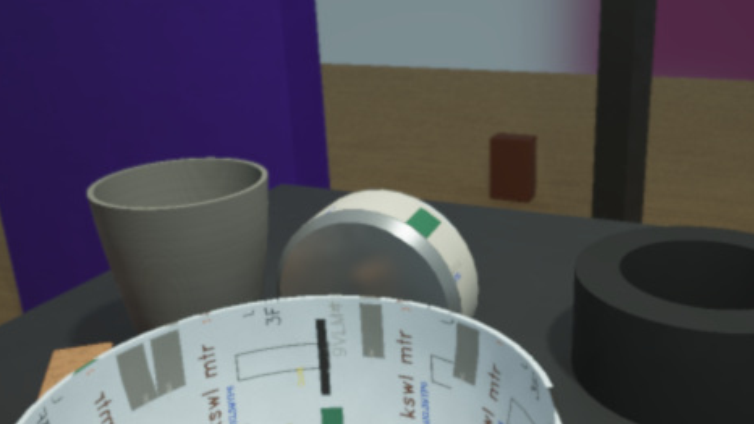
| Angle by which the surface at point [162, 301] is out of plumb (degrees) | 10 deg |
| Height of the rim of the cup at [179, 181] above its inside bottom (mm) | 87 mm |
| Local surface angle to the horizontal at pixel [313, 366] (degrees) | 81 deg |
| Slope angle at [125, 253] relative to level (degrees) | 83 deg |
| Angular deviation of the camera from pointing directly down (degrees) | 71 deg |
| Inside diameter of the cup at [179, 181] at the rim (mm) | 71 mm |
